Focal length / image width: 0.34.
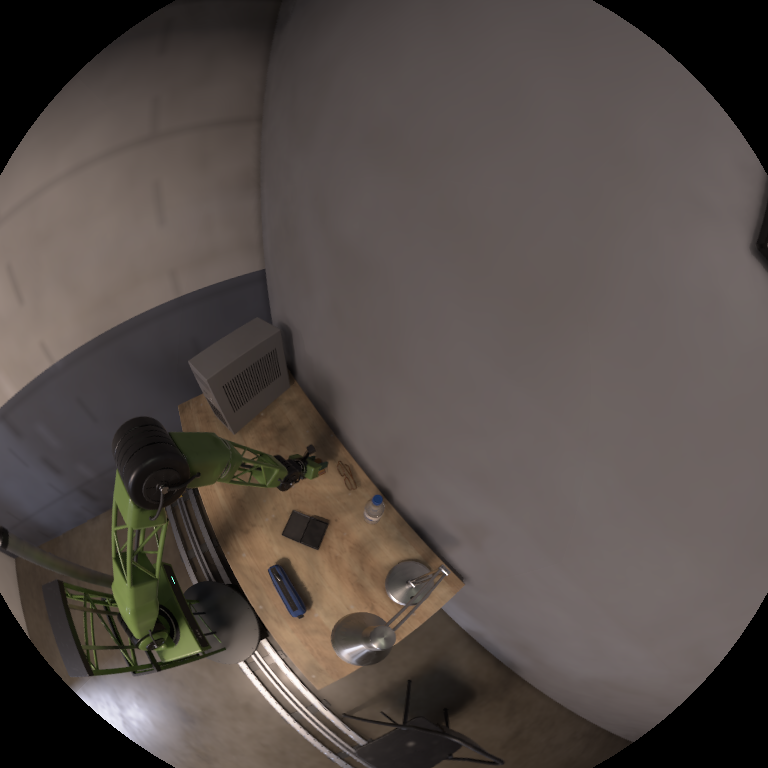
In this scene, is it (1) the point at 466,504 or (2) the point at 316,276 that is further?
(2) the point at 316,276

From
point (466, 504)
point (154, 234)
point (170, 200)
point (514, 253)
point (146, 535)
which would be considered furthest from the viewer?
point (146, 535)

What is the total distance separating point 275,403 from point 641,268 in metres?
1.314

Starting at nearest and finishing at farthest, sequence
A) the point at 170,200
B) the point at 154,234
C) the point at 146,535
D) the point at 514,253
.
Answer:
the point at 514,253, the point at 170,200, the point at 154,234, the point at 146,535

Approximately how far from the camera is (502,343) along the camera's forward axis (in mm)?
353

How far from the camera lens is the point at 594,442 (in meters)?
0.277

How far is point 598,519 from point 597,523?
1.1 cm

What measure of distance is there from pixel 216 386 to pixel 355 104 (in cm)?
95.1

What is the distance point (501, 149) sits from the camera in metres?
0.212

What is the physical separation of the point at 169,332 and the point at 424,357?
4.049 ft

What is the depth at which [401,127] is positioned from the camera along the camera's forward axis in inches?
11.43

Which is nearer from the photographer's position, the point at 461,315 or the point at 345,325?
the point at 461,315

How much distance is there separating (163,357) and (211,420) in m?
0.438

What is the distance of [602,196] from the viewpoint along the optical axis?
0.157 metres

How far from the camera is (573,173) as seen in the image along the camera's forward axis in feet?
0.549

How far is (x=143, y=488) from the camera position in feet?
0.823

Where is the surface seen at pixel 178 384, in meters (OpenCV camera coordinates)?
(-1.149, 0.003, 1.160)

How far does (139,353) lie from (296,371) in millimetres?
865

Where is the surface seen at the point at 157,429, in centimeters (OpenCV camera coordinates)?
(-37.5, 7.5, 31.8)

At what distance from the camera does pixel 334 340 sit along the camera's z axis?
0.797 metres

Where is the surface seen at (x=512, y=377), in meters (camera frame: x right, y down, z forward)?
(0.192, -0.010, 0.361)

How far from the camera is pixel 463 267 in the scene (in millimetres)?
351

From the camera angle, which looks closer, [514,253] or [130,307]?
[514,253]
